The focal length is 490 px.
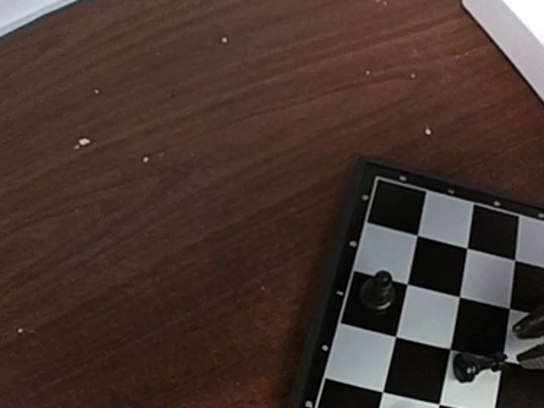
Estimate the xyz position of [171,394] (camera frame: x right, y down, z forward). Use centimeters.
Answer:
(-6.0, 10.8, 26.2)

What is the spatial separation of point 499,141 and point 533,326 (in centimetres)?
16.0

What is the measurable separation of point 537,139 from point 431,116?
8.5 cm

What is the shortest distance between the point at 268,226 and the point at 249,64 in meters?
0.138

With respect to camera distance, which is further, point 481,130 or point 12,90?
point 12,90

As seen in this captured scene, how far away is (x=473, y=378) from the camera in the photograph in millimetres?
236

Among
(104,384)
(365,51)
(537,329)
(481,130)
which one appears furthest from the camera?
(365,51)

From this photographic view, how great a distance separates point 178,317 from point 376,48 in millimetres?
254

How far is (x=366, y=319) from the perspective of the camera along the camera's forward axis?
0.259 meters

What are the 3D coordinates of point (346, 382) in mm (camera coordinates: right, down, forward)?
(38, 95, 244)

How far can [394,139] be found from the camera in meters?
0.330

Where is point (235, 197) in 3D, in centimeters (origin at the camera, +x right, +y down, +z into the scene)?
(-2.4, -0.4, 31.7)

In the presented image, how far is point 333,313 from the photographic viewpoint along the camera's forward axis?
0.262 meters

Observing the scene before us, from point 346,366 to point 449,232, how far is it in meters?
0.102

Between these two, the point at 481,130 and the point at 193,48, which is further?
the point at 193,48

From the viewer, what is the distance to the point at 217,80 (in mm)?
364

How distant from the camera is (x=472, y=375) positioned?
23.7 cm

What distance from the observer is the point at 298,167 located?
32.5 centimetres

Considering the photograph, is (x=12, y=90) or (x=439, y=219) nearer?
(x=439, y=219)

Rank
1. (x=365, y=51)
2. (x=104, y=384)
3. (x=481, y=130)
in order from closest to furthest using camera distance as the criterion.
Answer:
1. (x=104, y=384)
2. (x=481, y=130)
3. (x=365, y=51)

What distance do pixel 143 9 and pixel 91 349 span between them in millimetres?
293

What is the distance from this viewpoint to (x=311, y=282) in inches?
11.31

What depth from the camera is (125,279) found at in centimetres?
29.5
